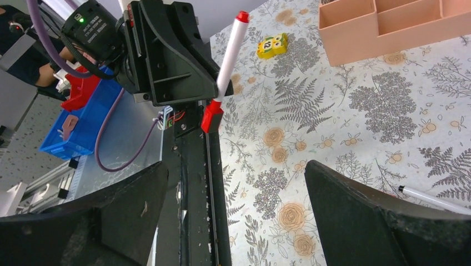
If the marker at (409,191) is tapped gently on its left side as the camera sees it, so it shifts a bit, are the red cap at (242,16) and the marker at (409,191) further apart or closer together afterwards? Further apart.
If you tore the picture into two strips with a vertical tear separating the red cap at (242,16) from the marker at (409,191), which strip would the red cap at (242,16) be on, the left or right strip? Left.
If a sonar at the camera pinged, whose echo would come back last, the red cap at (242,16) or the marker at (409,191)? The marker.
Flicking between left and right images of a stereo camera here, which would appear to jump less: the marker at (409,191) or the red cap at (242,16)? The marker.
